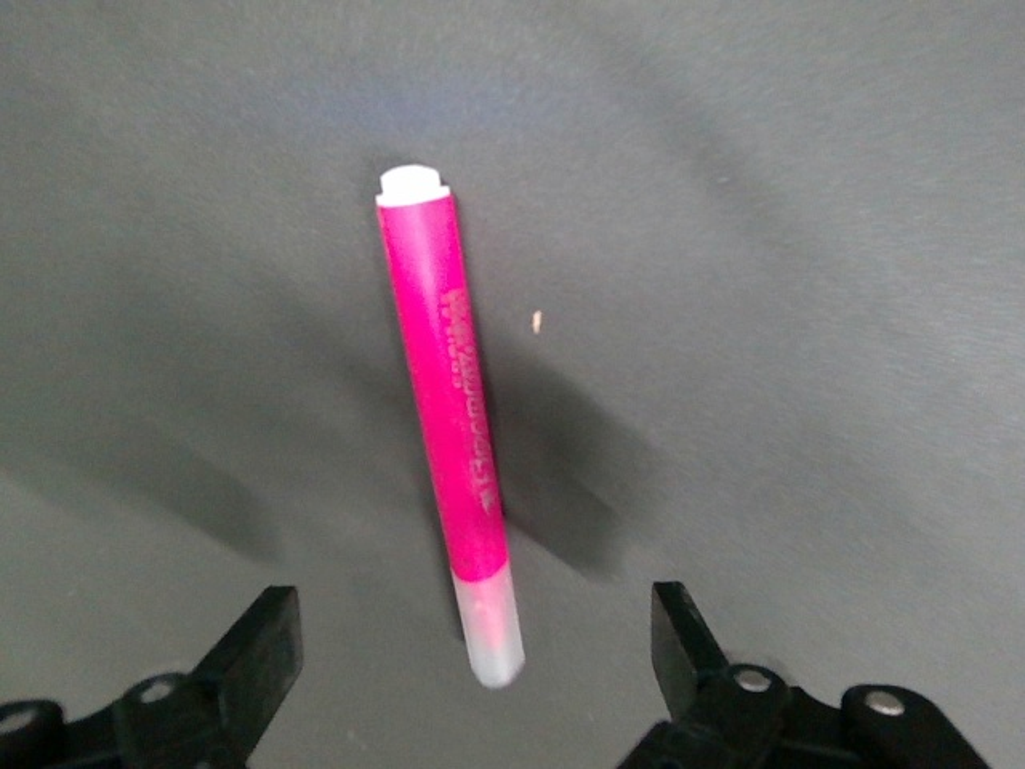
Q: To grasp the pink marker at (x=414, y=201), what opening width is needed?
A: Looks like 0.5 in.
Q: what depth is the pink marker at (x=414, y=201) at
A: The camera is 4.7 in from the pink marker at (x=414, y=201).
